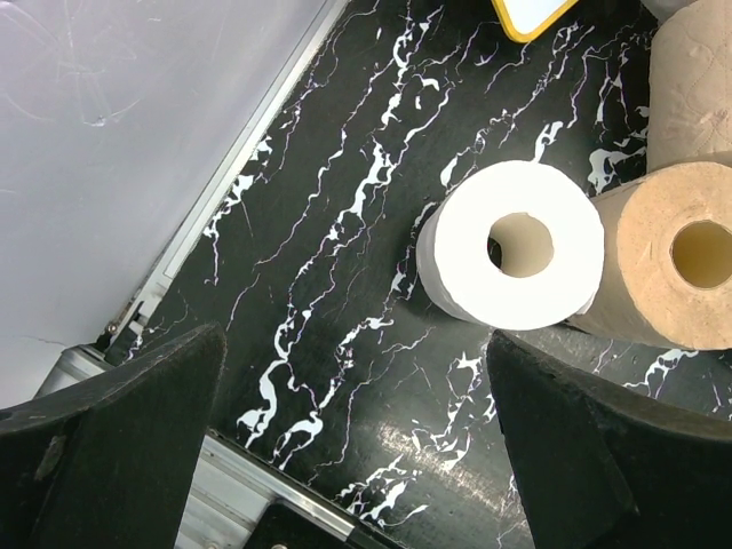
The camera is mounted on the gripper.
Sharing only one half of the picture, left or right, which half would mostly leave out the tan roll at (665,296)?
Left.
Suppose a toss meant for the white paper roll at (524,205) hit the tan roll at (665,296) instead. Did it go wide to the right or left of the target, as seen by the camera?
Right.
